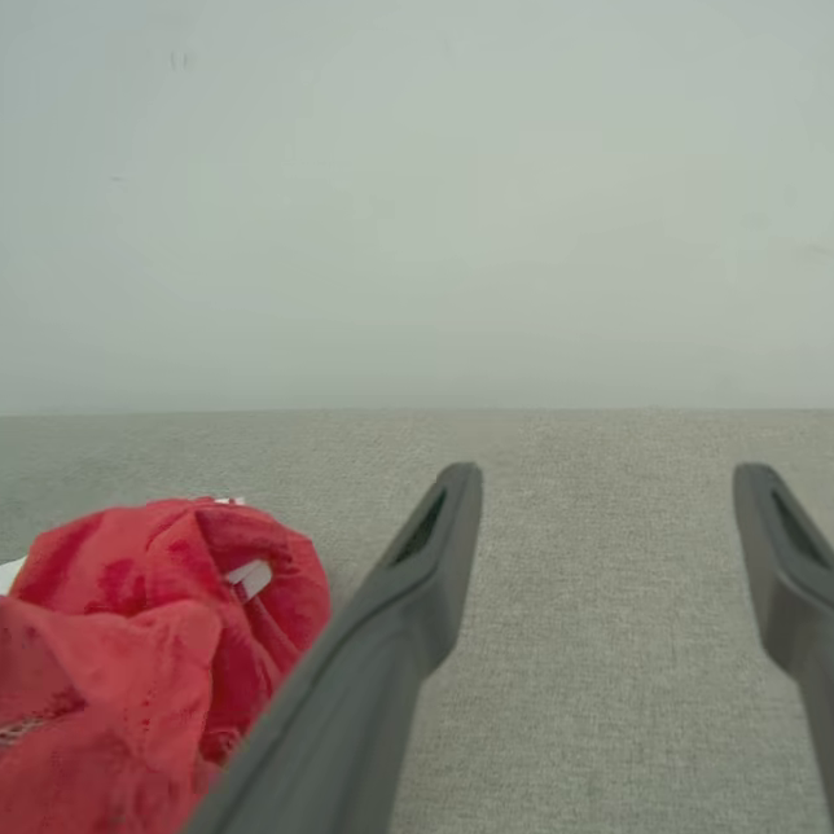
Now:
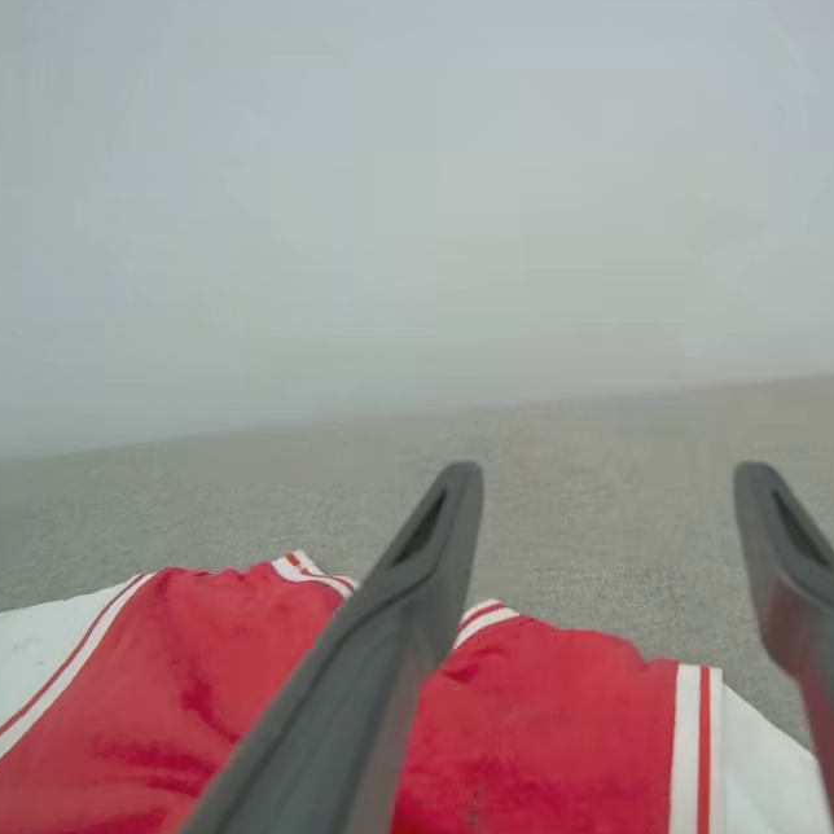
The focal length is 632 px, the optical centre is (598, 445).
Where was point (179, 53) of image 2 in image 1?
[296, 43]
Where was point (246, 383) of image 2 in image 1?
[317, 366]
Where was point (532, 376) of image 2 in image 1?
[595, 384]
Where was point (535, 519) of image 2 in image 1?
[612, 519]
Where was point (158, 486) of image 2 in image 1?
[239, 452]
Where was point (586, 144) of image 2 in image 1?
[675, 162]
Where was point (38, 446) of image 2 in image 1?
[109, 406]
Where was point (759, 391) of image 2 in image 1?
[832, 418]
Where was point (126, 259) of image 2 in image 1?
[219, 235]
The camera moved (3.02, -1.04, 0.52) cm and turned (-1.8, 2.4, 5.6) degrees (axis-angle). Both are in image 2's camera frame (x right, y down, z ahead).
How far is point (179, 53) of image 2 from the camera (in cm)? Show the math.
In image 1: (296, 43)
Lens distortion: too large to triangulate
Depth ~ 49.1 cm
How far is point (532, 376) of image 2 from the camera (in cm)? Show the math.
In image 1: (595, 384)
Lens distortion: small
With the camera's turn undone = (595, 384) rotated by (1.8, -2.4, -5.6) degrees = (562, 366)
Shift in x = 562 - 532 = 30 px
Pixels from centre = 562 - 598 = -36 px
Depth = (focal length * move right - pixels from centre * move ahead) / shift = (632 * 3.02 - (-36) * 0.52) / 30 = (1908.64 - (-18.72)) / 30 = 1927.36 / 30 = 64.2 cm
